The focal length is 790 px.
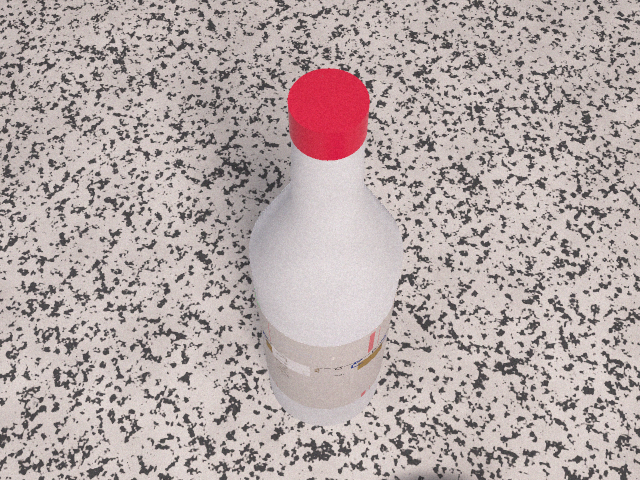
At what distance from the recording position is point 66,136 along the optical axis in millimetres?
649

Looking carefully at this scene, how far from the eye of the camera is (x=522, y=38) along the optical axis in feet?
2.296

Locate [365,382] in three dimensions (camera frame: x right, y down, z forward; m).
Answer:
(0.028, 0.087, 0.483)

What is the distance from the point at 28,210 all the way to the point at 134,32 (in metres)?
0.193

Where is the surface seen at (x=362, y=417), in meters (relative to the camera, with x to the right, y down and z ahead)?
(0.029, 0.120, 0.539)

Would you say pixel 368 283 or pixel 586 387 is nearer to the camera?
pixel 368 283

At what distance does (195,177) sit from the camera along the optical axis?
2.068 feet

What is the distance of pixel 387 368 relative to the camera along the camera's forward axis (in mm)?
555

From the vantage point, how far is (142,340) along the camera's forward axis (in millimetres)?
565

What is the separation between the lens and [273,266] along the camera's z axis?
367mm

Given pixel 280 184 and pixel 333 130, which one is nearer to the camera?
pixel 333 130

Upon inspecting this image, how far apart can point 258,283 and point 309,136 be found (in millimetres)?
114

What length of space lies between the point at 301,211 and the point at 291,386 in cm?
17.4

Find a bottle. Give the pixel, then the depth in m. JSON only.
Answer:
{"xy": [325, 259], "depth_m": 0.350}

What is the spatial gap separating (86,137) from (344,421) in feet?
1.028

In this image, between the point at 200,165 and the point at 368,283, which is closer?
the point at 368,283

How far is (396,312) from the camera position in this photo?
575mm

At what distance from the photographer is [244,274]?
1.935 ft
